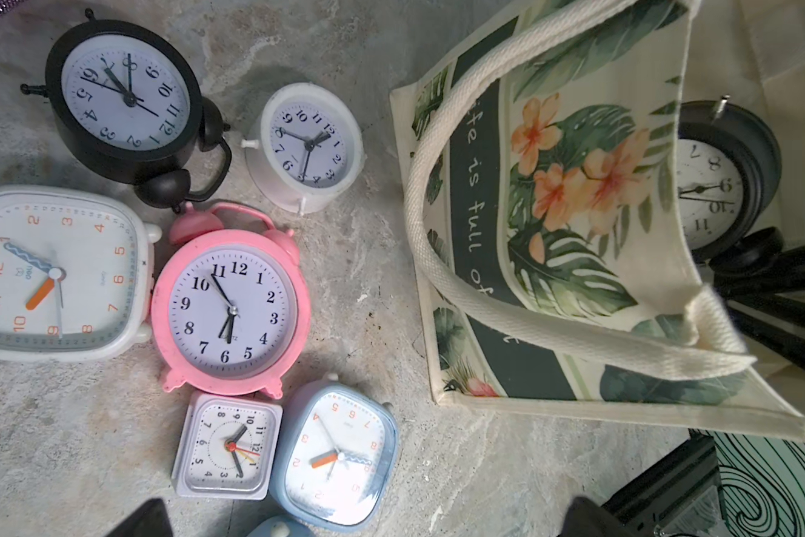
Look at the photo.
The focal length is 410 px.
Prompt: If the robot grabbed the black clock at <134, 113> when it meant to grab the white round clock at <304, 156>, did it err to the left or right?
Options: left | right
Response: left

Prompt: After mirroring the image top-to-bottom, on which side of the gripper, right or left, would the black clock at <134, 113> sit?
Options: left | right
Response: left

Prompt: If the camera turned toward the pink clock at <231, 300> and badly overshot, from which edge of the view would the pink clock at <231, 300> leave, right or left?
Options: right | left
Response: right

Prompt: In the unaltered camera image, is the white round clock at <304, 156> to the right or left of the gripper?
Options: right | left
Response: left

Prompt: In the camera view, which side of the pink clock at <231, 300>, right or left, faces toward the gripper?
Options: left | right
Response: right

